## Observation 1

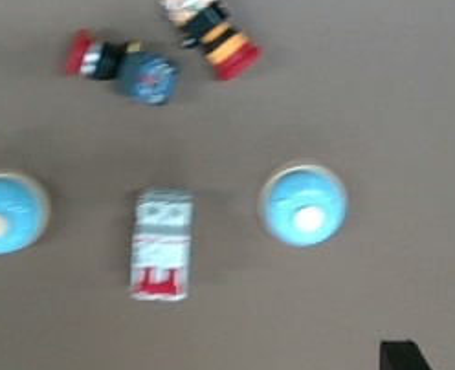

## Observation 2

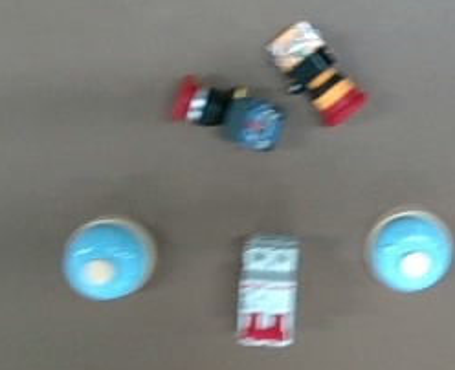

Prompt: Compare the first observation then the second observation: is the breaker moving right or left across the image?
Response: right

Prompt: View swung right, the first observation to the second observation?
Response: no

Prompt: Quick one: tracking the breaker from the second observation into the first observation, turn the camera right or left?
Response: left

